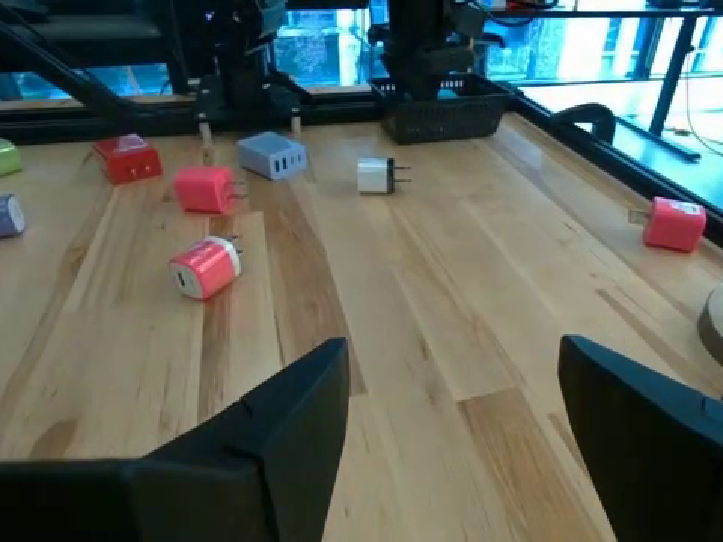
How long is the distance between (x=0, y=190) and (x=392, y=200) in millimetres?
364

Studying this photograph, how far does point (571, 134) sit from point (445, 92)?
0.172 meters

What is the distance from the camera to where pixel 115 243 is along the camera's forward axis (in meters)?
0.410

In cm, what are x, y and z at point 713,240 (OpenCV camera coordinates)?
(29.8, -2.6, 38.2)

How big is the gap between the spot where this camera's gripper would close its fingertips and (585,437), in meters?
0.030

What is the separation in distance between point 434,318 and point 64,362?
0.723ft

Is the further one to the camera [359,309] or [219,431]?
[359,309]

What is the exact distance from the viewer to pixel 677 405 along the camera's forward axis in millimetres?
67

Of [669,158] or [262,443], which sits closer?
[262,443]

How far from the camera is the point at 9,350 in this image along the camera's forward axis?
312 mm

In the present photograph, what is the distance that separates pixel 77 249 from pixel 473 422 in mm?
329

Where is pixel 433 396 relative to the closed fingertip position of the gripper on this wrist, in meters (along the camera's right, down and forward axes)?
(0.016, 0.051, 0.159)

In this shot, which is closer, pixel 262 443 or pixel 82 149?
pixel 262 443

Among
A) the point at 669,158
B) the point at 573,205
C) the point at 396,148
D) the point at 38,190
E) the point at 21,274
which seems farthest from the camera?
the point at 669,158

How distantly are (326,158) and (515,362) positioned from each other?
0.341 metres

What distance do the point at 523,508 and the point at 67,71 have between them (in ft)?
2.011

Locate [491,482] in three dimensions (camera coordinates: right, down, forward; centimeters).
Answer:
(6.1, 9.8, 22.2)

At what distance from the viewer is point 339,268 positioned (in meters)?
0.371

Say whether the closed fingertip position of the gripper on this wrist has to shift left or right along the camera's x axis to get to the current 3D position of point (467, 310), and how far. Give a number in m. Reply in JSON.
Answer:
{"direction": "right", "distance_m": 0.049}

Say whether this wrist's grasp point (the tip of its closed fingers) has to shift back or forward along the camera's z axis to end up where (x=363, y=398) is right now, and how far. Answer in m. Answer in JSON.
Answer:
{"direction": "forward", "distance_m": 0.161}

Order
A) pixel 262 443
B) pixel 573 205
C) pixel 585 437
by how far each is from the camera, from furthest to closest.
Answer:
pixel 573 205
pixel 585 437
pixel 262 443

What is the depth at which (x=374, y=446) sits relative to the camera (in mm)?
242

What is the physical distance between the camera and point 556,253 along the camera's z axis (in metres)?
0.379

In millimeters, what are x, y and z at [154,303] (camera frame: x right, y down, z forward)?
(-136, 21, 344)

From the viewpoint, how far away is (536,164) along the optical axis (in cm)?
52.6

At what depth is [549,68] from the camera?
11.307 feet

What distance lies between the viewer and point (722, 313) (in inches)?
11.16
